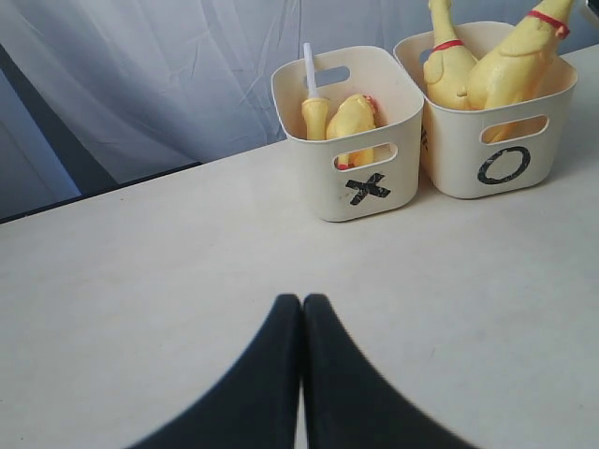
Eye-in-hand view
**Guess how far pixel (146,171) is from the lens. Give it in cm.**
I'd say 111.7 centimeters.

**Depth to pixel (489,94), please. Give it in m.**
0.592 meters from the camera.

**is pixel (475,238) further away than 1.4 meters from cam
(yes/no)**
No.

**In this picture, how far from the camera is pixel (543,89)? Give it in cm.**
It's roughly 60.3 centimeters from the lens.

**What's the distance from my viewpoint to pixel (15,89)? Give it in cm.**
Pixel (15,89) sits about 96.1 centimeters away.

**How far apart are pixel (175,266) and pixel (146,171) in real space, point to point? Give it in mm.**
550 millimeters or so.

